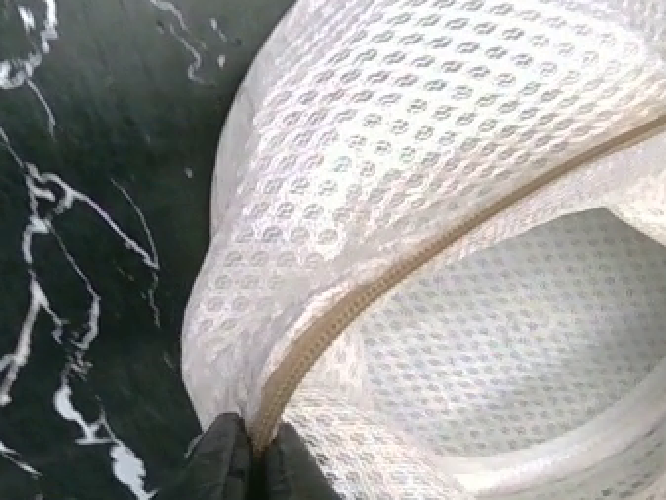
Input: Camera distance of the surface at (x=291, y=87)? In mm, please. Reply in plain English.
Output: The surface at (x=291, y=87) is at a depth of 159 mm.
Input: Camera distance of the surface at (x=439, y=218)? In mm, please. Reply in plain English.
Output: The surface at (x=439, y=218) is at a depth of 151 mm.
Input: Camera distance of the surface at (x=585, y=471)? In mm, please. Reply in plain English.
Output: The surface at (x=585, y=471) is at a depth of 244 mm.
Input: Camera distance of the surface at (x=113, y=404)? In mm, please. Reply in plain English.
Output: The surface at (x=113, y=404) is at a depth of 235 mm.
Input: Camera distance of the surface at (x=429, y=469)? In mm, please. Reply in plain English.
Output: The surface at (x=429, y=469) is at a depth of 166 mm.
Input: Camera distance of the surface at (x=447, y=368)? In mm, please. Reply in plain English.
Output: The surface at (x=447, y=368) is at a depth of 247 mm.
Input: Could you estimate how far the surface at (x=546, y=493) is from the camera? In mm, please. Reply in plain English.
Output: The surface at (x=546, y=493) appears at a camera distance of 240 mm.
